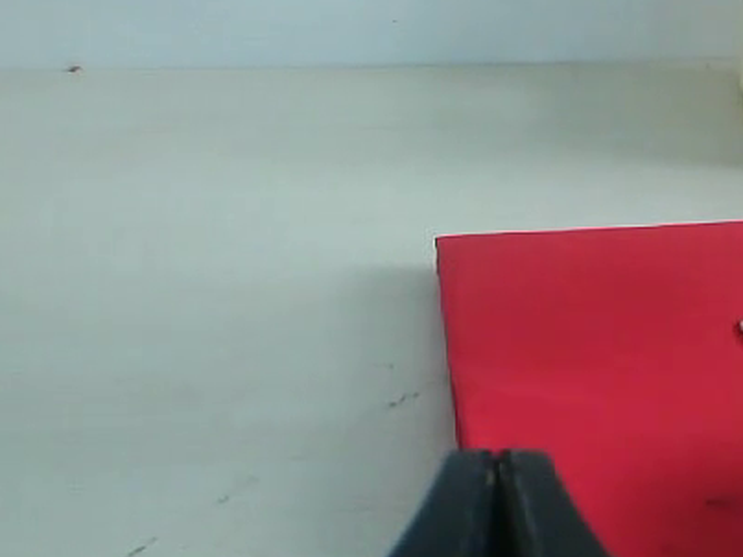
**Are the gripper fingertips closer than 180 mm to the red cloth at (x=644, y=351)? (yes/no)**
no

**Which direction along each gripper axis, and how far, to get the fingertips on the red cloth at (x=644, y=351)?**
right by 61 mm, then down by 90 mm, then forward by 240 mm

